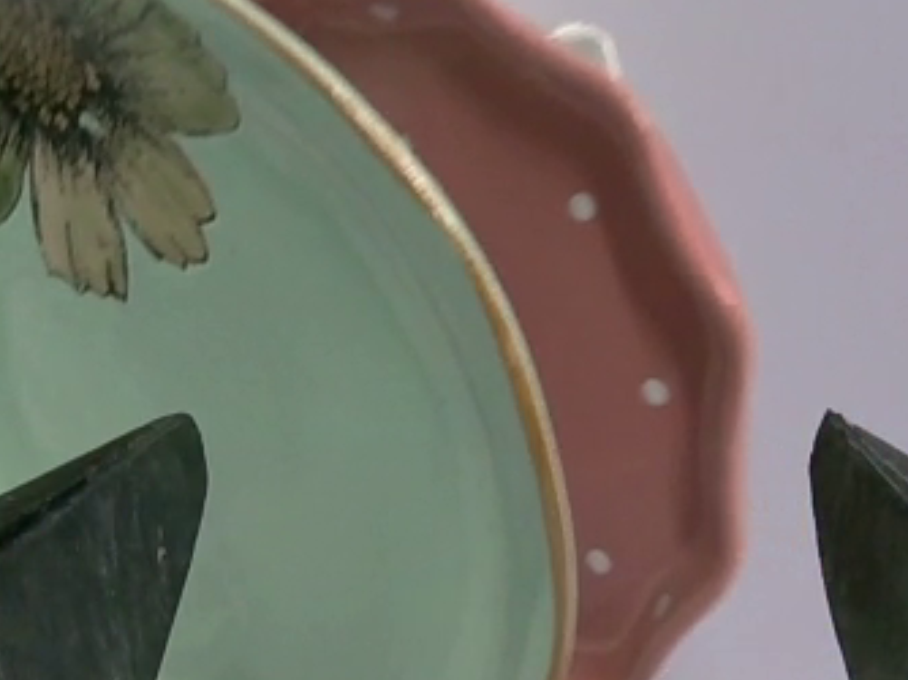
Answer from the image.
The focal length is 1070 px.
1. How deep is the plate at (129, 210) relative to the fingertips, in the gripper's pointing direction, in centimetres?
7.2
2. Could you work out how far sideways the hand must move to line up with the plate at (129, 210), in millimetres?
left: 79
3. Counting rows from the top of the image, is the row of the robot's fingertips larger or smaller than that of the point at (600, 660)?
smaller
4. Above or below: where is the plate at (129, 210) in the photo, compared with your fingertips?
above
